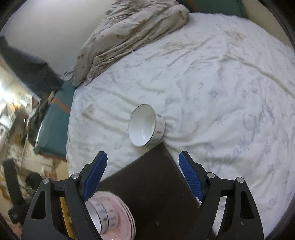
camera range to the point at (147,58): 50.9 centimeters.
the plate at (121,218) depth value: 22.0 centimeters.
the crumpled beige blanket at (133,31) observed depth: 61.9 centimeters.
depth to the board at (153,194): 24.7 centimeters.
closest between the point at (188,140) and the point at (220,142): The point at (220,142).
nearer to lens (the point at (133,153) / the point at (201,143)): The point at (201,143).
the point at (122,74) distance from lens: 58.0 centimeters.
